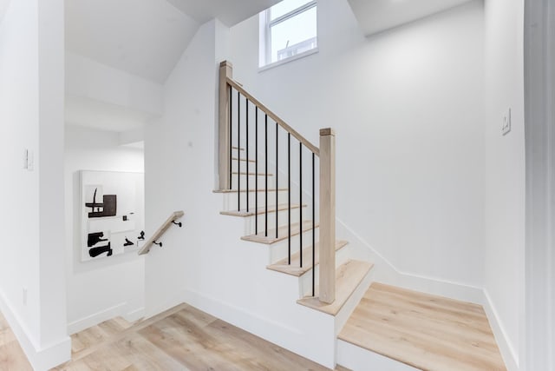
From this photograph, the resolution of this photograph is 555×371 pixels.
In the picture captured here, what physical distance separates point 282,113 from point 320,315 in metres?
2.32

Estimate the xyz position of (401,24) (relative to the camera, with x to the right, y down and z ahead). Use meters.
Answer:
(1.14, -1.48, 2.32)

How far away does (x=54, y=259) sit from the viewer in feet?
5.01

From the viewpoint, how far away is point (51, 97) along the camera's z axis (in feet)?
4.97

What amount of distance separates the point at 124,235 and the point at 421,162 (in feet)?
13.6

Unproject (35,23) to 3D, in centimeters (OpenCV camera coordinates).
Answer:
(-144, -96, 150)

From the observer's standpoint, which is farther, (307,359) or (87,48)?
(87,48)

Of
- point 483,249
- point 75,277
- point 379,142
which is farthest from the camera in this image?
point 75,277

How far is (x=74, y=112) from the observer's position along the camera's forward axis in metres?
2.73

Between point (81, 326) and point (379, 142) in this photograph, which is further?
point (81, 326)

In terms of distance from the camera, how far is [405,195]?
2.33 meters

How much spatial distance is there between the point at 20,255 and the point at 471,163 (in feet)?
11.3

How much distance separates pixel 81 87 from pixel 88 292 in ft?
9.36

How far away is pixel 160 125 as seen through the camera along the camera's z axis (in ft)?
9.29

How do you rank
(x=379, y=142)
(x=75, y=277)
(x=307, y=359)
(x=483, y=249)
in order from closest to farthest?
(x=307, y=359) < (x=483, y=249) < (x=379, y=142) < (x=75, y=277)

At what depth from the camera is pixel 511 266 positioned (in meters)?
1.35

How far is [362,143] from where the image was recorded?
255 centimetres

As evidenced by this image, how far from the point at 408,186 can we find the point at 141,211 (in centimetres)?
395

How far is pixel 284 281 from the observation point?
177cm

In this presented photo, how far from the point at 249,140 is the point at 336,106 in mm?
1336

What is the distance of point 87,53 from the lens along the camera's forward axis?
85.7 inches

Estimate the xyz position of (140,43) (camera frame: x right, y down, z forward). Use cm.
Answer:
(-127, -130, 232)
